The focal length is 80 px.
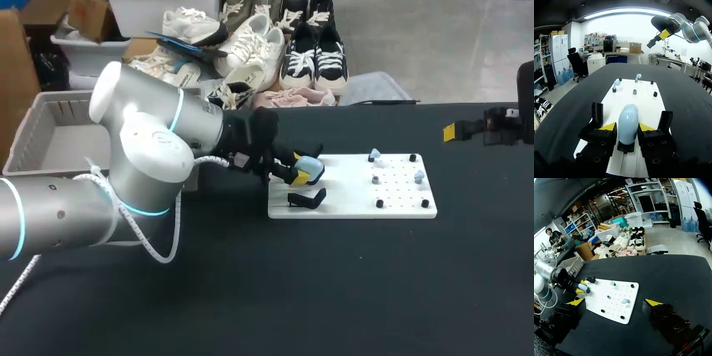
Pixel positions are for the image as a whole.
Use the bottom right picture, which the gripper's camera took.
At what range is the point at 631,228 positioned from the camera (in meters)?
1.105

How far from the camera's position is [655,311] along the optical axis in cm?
6.7

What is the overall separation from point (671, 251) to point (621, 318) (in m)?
1.636

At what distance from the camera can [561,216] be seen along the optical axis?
301.5cm

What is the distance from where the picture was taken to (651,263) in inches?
13.69

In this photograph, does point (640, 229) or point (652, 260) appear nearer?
point (652, 260)

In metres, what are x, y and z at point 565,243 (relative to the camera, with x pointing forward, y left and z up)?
(1.172, 1.080, 0.471)

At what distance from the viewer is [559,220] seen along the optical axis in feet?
9.737

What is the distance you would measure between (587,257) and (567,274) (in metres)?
1.412

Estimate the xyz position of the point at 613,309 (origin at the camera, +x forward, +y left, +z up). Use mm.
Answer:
(246, 32, -152)

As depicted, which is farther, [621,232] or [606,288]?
[621,232]

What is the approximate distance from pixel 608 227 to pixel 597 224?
2389mm

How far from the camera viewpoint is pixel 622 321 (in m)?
0.207

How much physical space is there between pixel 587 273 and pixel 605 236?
0.909 meters

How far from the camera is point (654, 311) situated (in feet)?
0.224

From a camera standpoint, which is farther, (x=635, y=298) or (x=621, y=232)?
(x=621, y=232)

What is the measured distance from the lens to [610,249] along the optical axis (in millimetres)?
816
